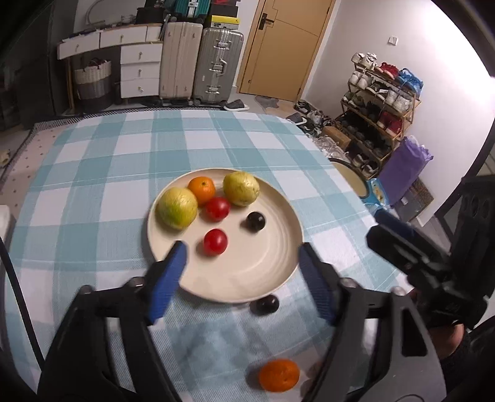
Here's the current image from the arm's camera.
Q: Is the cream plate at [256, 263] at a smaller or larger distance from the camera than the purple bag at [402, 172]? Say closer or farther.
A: Closer
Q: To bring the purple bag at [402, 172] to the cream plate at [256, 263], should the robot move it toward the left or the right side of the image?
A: Left
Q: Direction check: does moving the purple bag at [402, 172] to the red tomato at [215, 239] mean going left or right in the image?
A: Left
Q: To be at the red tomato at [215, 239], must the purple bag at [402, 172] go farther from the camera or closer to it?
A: Closer
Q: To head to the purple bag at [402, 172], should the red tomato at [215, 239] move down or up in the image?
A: Up
